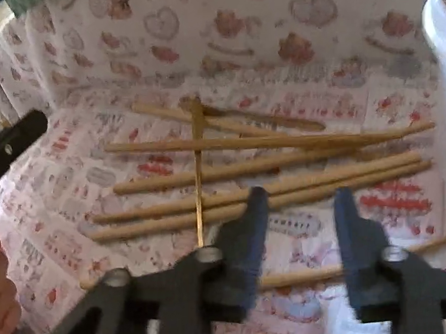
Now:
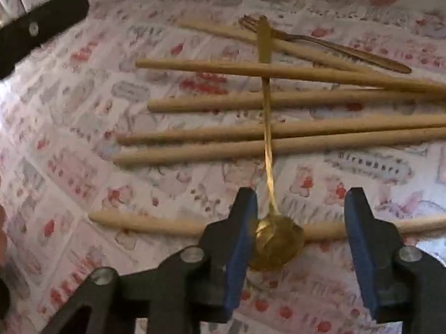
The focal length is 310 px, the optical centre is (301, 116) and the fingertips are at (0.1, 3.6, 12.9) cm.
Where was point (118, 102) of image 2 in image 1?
[92, 187]
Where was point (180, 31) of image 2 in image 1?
[135, 116]
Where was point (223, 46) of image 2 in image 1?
[169, 127]
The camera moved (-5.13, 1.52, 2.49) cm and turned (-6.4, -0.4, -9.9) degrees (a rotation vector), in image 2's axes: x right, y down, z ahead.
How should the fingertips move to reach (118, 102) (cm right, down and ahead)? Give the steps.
Same point in image 1: (92, 187)
Lens distortion: too large to triangulate
Depth by eye ≈ 20.1 cm
Right of the camera ≈ -13.5 cm
Down from the camera ≈ -1.0 cm
From the fingertips = (right, down, depth) - fingertips = (-13.5, -1.0, 20.1) - (0.1, 3.6, 12.9) = (-13.6, -4.6, 7.2) cm
Is that point where the fingertips would close? no
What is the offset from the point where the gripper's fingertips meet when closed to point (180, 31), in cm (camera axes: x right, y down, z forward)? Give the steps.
Same point in image 1: (135, 116)
Lens distortion: too large to triangulate
Depth by eye ≈ 24.7 cm
Right of the camera ≈ -10.5 cm
Down from the camera ≈ -7.4 cm
From the fingertips = (right, down, depth) - fingertips = (-10.5, -7.4, 24.7) - (0.1, 3.6, 12.9) = (-10.6, -11.0, 11.8) cm
Is that point where the fingertips would close? no
